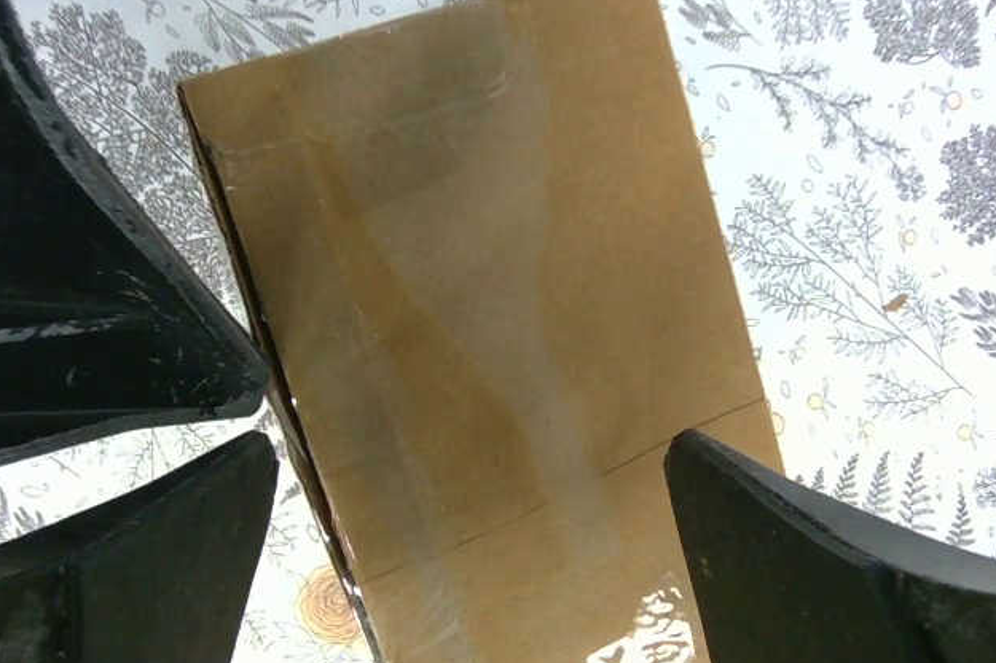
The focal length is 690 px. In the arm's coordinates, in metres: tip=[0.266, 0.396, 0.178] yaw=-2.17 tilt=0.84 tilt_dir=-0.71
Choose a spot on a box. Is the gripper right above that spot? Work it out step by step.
Box: pixel (450, 160)
Spot straight below the gripper: (463, 436)
Offset right in the picture ≈ -0.003 m
Offset up in the picture ≈ 0.063 m
Picture right, in the arm's axes = (cos(yaw), sin(yaw)) = (cos(-2.17), sin(-2.17)) = (-0.564, -0.826)
Picture up, in the arm's axes = (-sin(yaw), cos(yaw)) = (0.826, -0.564)
Move = offset right × picture right + offset up × picture up = -0.003 × (-0.564, -0.826) + 0.063 × (0.826, -0.564) = (0.054, -0.033) m
New position = tip + move = (0.266, 0.396) + (0.054, -0.033) = (0.320, 0.363) m
Length of the move = √(0.054² + (-0.033)²) = 0.063 m
Lined up (within 0.02 m)? 0.063 ≥ 0.02, so no
